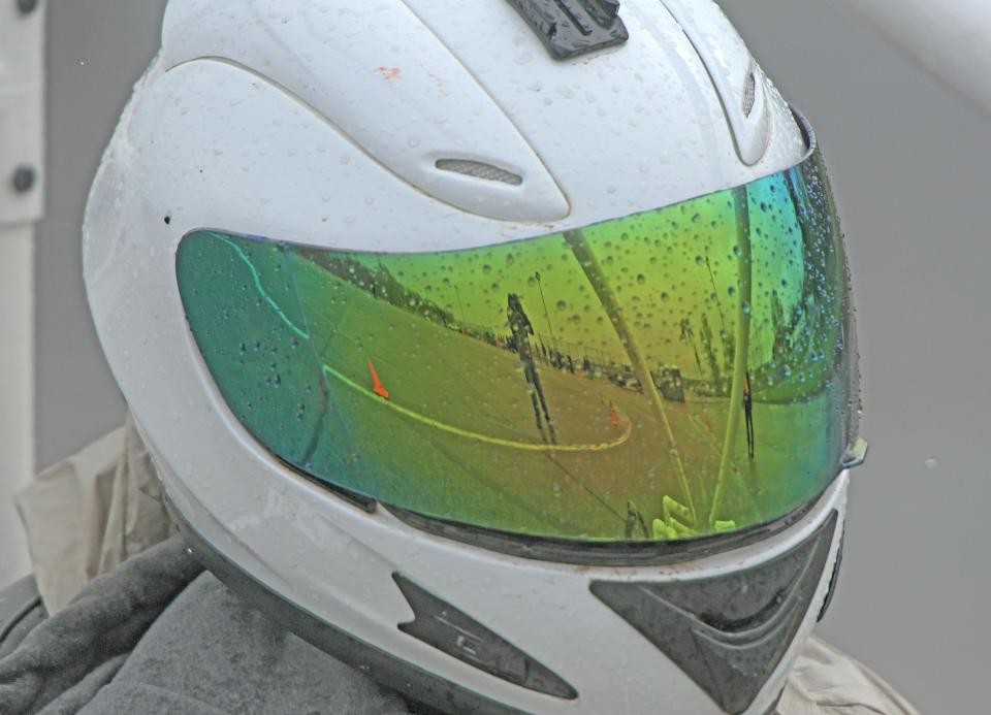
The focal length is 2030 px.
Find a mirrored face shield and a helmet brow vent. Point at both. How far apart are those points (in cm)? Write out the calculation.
Mirrored face shield: pixel (553, 364), depth ≈ 69.4 cm
Helmet brow vent: pixel (479, 170), depth ≈ 71.4 cm
Gap across the image ≈ 7.3 cm
Depth gap = 71.4 - 69.4 = 2.0 cm
Distance = √(gap across the image² + depth gap²) = √(7.3² + 2.0²) = 7.6 cm
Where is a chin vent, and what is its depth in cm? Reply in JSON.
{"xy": [728, 619], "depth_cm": 73.3}
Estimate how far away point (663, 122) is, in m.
0.723
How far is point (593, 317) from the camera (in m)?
0.693
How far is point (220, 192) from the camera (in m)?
0.729
